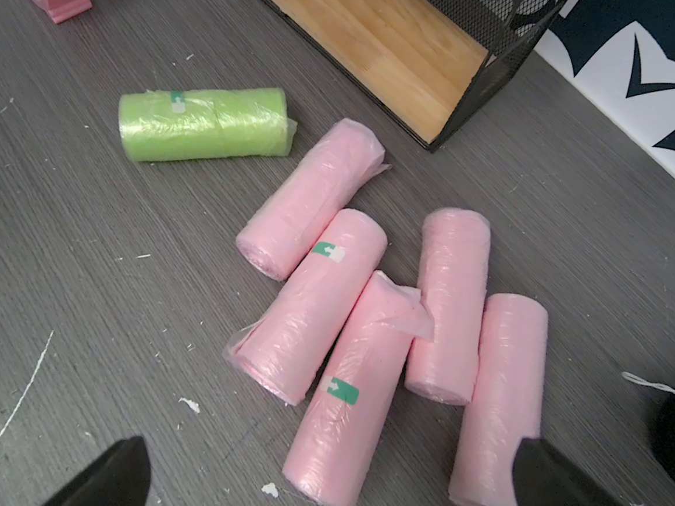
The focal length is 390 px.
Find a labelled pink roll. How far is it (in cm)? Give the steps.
Position in the image: (342, 162)
Edges: (253, 265), (371, 131)
Size in pixels = √((371 - 253)² + (265 - 131)²) = 179 px
Real size ≈ 14.1 cm
Distance = focal length · real size / size in pixels = 390 · 14.1 / 179 = 30.7 cm
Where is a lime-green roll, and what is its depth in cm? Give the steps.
Position in the image: (175, 125)
Edges: (119, 127), (294, 122)
Size in pixels = √((294 - 119)² + (127 - 122)²) = 175 px
Real size ≈ 13.6 cm
Distance = focal length · real size / size in pixels = 390 · 13.6 / 175 = 30.3 cm
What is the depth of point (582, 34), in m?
0.479
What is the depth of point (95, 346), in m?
0.276
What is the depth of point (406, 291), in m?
0.280
